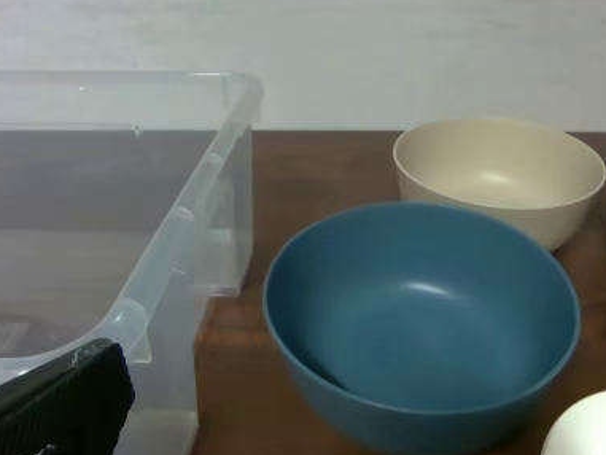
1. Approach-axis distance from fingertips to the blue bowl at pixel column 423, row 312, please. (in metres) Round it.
0.22
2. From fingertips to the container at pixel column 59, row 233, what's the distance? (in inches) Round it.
16
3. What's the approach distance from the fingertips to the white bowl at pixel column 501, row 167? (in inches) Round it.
15
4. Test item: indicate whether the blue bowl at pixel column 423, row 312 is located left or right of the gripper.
right
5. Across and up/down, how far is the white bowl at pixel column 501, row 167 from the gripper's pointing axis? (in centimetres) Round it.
right 12; down 10
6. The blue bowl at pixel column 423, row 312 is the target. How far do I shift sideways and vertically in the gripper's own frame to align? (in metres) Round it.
right 0.04; down 0.14
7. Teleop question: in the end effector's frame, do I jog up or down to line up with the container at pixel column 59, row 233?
down
